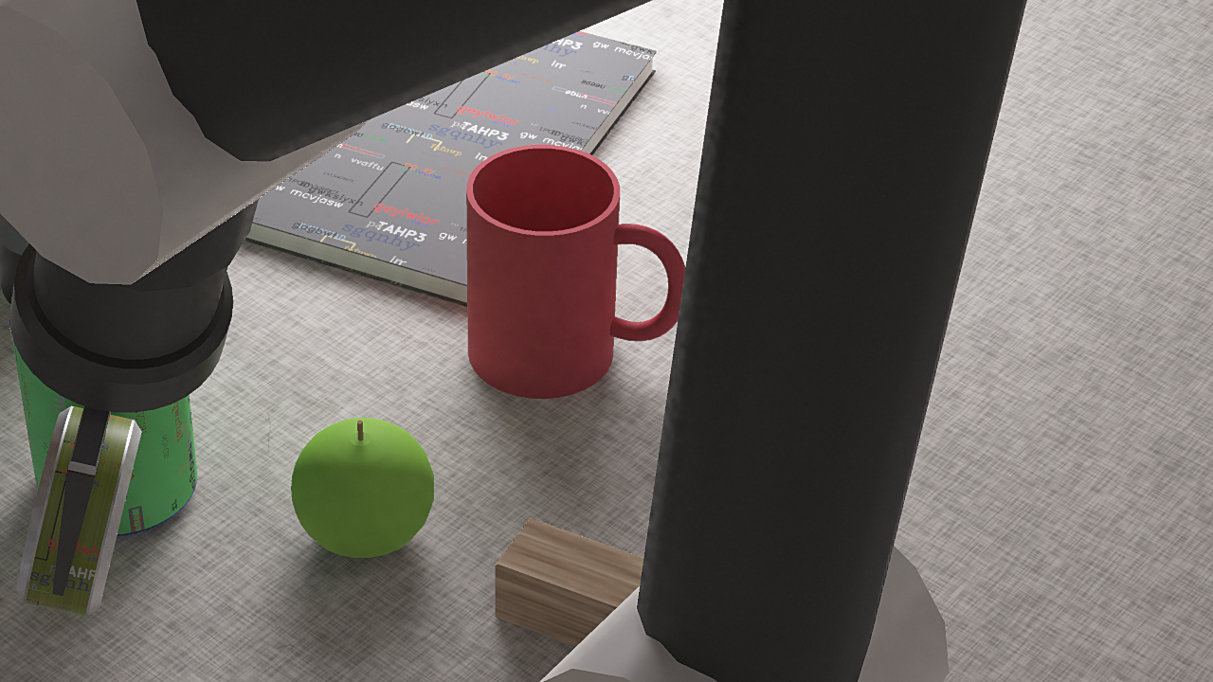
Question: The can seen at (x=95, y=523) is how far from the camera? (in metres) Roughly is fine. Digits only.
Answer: 0.97

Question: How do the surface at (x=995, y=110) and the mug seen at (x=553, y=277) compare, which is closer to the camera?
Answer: surface at (x=995, y=110)

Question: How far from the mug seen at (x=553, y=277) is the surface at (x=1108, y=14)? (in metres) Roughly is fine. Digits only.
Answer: 0.51

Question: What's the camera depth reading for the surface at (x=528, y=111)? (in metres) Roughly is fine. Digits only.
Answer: 1.35

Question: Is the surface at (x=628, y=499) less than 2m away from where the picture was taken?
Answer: yes

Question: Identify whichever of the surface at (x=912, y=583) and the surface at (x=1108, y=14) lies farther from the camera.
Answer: surface at (x=1108, y=14)

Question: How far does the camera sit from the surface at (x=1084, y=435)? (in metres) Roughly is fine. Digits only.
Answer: 1.18

